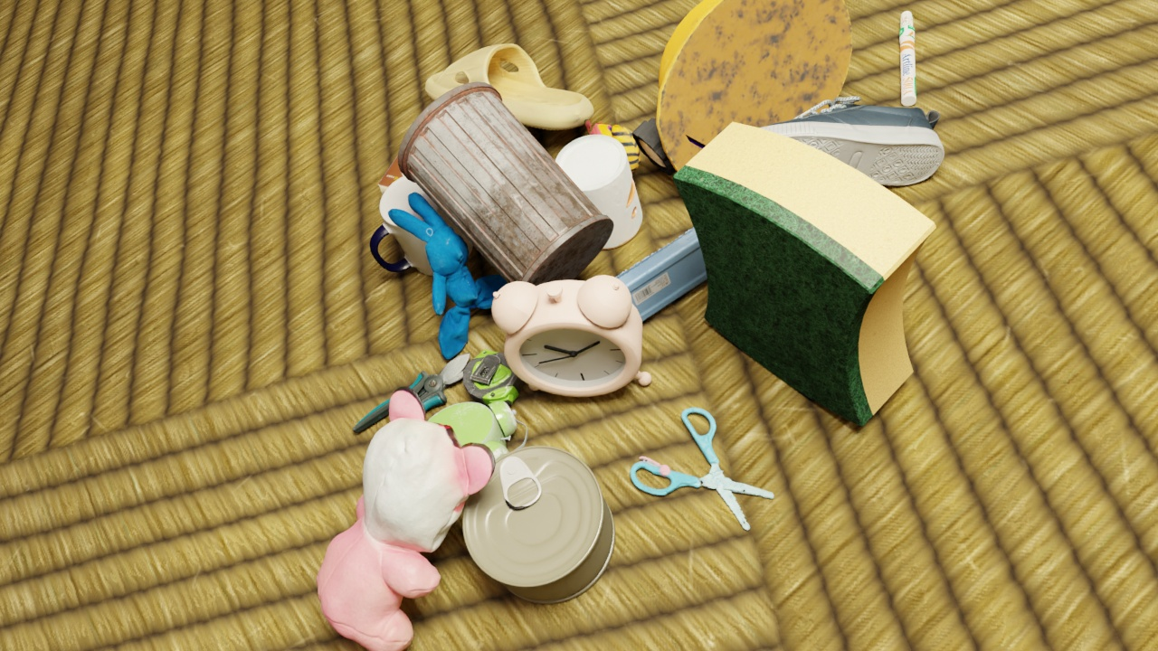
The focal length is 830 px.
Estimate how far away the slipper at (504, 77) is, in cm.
104.6
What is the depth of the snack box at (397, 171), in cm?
104.5
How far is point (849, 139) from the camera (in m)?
0.856
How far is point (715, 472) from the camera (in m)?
0.782
